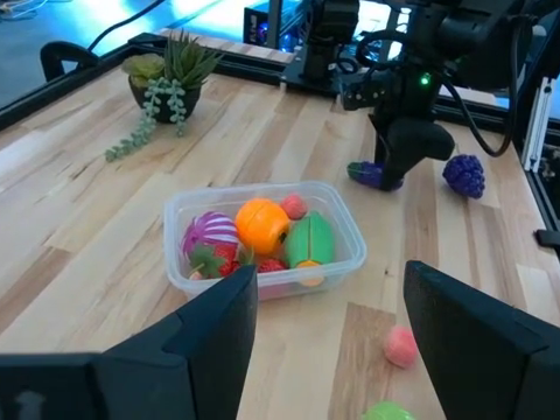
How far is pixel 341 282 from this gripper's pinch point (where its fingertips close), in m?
0.274

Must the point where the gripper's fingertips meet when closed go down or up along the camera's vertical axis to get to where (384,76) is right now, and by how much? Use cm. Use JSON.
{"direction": "up", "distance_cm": 16.5}

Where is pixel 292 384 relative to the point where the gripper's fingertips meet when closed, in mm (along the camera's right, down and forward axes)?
(-5, 116, 184)

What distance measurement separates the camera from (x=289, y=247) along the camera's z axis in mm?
353

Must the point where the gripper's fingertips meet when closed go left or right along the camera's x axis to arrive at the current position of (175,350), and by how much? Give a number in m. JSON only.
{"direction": "left", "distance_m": 0.031}

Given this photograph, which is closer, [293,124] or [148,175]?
[148,175]

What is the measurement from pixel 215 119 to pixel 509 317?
1.881ft

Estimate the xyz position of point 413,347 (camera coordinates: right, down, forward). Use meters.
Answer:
(0.108, 0.111, 0.298)

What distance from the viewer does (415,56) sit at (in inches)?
15.29

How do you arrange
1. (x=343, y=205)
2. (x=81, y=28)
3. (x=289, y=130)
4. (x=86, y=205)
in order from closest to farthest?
(x=343, y=205) → (x=86, y=205) → (x=289, y=130) → (x=81, y=28)

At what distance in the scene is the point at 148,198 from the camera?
445mm

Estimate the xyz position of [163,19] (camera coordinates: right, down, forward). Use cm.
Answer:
(-106.3, -175.1, 350.8)

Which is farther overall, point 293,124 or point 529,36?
point 293,124

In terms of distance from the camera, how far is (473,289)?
0.273ft

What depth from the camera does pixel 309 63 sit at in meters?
0.683

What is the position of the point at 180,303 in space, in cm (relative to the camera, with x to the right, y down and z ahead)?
(-8.9, 8.4, 34.0)

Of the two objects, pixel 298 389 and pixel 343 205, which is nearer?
pixel 298 389

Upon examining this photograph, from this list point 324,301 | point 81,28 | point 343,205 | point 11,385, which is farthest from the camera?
point 81,28

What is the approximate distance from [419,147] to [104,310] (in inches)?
12.99

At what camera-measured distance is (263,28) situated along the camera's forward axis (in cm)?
256.3

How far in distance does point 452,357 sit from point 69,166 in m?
0.506

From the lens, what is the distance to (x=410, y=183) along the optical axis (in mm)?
515

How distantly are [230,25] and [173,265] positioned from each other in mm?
3529

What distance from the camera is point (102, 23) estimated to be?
3653mm

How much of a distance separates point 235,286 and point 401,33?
39.2cm

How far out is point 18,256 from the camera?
0.365 m

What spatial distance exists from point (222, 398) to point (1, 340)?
1.035 feet
